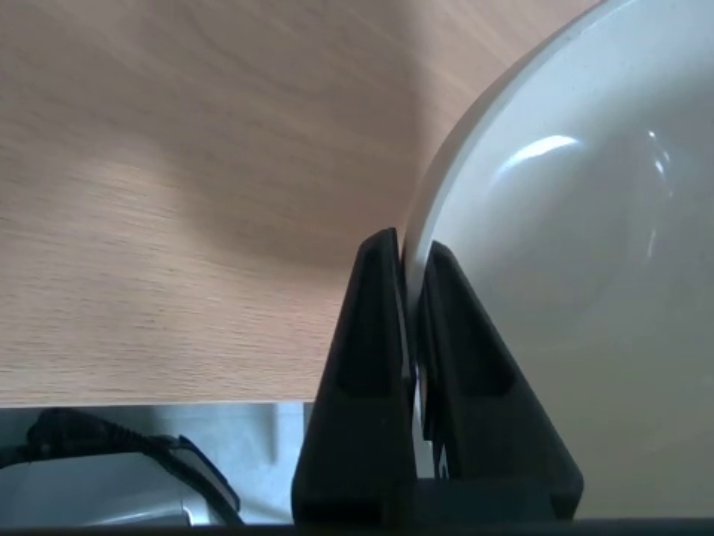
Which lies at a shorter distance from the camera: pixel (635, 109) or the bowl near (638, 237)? Pixel (635, 109).
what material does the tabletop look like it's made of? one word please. wood
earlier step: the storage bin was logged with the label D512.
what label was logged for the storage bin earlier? it was D512.
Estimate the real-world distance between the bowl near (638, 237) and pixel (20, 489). 0.675m.
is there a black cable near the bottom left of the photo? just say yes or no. yes
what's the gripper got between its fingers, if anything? it's gripping the rim of a whitish bowl.
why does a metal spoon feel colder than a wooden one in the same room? metal conducts heat away from your hand faster than wood does.
